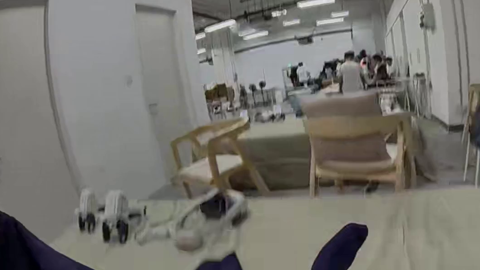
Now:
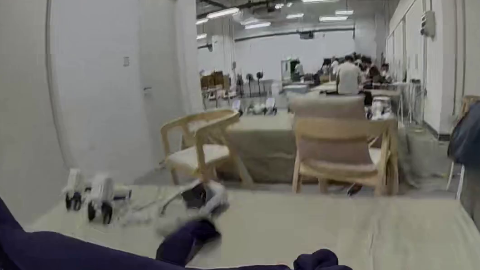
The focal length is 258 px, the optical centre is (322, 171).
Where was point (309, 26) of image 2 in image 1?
[307, 31]
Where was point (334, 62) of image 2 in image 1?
[336, 63]
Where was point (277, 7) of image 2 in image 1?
[273, 15]
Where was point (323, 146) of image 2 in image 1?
[338, 146]
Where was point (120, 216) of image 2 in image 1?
[136, 233]
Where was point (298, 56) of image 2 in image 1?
[299, 62]
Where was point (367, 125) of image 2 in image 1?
[380, 120]
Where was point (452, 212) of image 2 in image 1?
[479, 199]
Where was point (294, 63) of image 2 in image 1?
[296, 69]
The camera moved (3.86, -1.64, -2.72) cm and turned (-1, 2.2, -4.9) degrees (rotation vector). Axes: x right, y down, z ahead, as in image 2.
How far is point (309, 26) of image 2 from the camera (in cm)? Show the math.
Match in image 1: (307, 31)
Lens distortion: too large to triangulate
Depth by eye ≈ 693.8 cm
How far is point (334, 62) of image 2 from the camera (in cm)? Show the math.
Match in image 1: (336, 63)
Lens distortion: too large to triangulate
Depth by eye ≈ 700.8 cm
